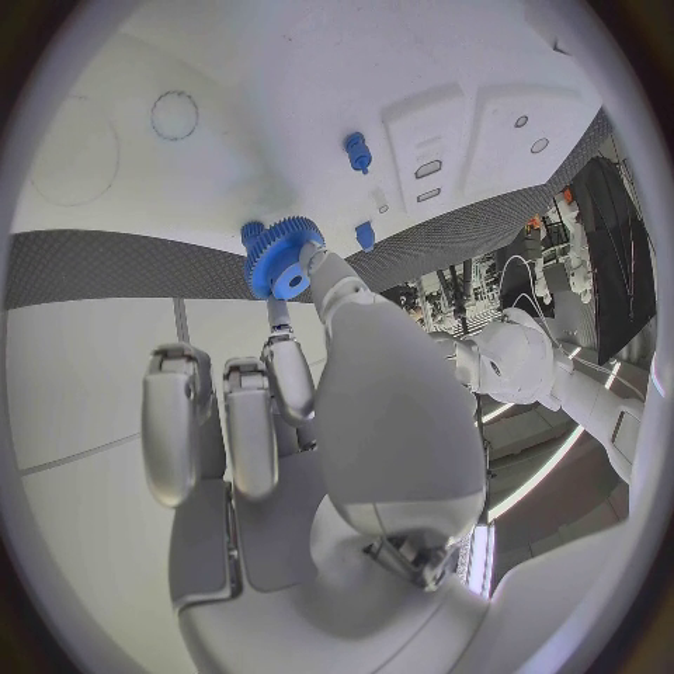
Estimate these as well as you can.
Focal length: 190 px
<question>Give the depth of the spot at pixel (358, 264) relative to the camera.
(A) 16.3cm
(B) 72.3cm
(C) 7.7cm
(D) 34.3cm</question>
<answer>D</answer>
<question>Can you tell how far the spot at pixel (273, 190) is from the camera?
(A) 8.4cm
(B) 12.4cm
(C) 18.1cm
(D) 26.5cm</question>
<answer>B</answer>
<question>What's farther from the viewpoint: the spot at pixel (475, 163) or the spot at pixel (202, 162)?
(A) the spot at pixel (202, 162)
(B) the spot at pixel (475, 163)</question>
<answer>B</answer>
<question>Taking depth into account, what's the distance between the spot at pixel (348, 228) and the spot at pixel (358, 264)?
(A) 3.0cm
(B) 29.8cm
(C) 13.8cm
(D) 6.4cm</question>
<answer>C</answer>
<question>Need the closer of the spot at pixel (311, 149) and the spot at pixel (348, 228) to the camera.
(A) the spot at pixel (348, 228)
(B) the spot at pixel (311, 149)</question>
<answer>B</answer>
<question>i need the depth for the spot at pixel (393, 247)
(A) 15.2cm
(B) 30.7cm</question>
<answer>B</answer>
